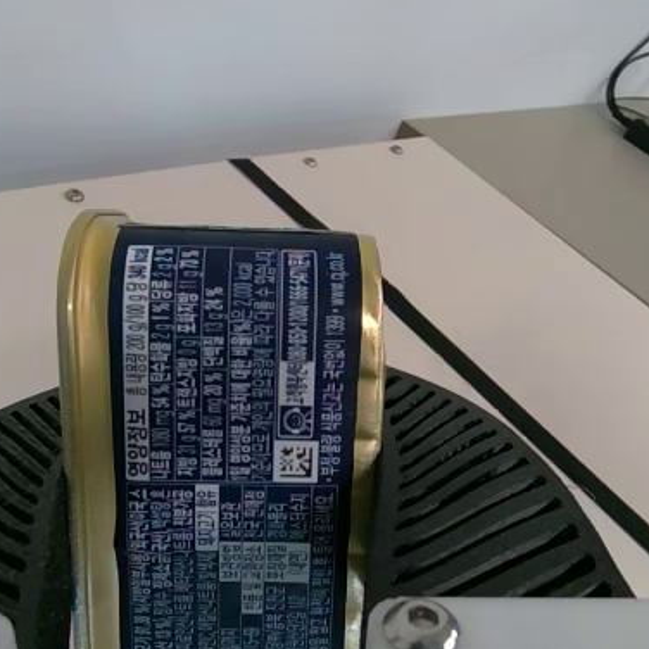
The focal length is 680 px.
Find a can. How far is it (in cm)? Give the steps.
Position in the image: (221, 356)
Edge pixels: (67, 476), (374, 465)
Span in pixels = sqrt((374 - 67)^2 + (476 - 465)^2) = 307 px
True span: about 4.7 cm
Depth = focal length * true span / span in pixels = 680 * 4.7 / 307 = 10.4 cm
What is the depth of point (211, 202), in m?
0.55
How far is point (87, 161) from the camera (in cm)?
57.1
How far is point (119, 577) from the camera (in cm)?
10.6
